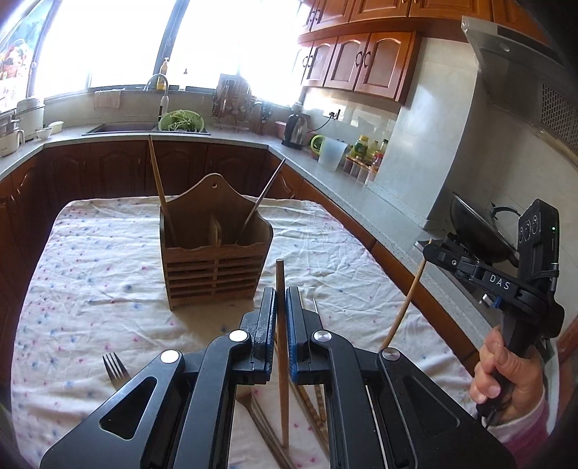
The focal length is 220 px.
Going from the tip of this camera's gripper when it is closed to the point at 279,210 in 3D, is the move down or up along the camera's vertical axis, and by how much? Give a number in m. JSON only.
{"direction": "up", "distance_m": 0.112}

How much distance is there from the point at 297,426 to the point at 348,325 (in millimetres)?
206

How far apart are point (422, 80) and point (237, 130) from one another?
4.127ft

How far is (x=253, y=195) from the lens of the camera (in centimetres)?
143.6

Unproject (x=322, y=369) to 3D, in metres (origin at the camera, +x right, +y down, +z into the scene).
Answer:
(0.014, 0.042, 0.061)

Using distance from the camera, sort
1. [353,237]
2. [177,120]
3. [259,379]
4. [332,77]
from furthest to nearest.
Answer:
[177,120], [332,77], [353,237], [259,379]

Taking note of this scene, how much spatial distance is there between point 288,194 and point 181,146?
25.57 inches

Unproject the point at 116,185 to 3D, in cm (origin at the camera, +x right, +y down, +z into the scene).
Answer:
(-92.7, -29.7, 101.5)

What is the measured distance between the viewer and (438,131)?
0.648 m

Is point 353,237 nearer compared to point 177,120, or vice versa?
point 353,237

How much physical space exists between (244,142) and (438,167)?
101.7cm

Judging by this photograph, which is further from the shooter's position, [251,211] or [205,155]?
[205,155]

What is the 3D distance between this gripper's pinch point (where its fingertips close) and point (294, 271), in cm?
32.4

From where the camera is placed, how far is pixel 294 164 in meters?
1.025

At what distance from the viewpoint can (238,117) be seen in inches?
56.44

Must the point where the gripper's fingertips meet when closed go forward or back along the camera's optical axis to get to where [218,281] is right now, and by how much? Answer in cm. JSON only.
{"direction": "forward", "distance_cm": 17.4}

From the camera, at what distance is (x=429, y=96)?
0.640 m

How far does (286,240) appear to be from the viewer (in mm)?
537

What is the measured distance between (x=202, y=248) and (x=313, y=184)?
72.0 cm

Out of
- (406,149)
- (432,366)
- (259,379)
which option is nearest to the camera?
(259,379)

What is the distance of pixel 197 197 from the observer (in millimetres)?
284

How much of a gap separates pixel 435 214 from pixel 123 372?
1.043m

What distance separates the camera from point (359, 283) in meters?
0.469

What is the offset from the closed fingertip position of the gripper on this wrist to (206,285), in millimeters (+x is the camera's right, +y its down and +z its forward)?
(-102, 35, 171)

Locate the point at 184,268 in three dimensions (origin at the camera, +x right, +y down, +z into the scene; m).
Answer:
(-0.118, 0.040, 0.264)

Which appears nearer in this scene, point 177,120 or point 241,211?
point 241,211

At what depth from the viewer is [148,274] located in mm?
336
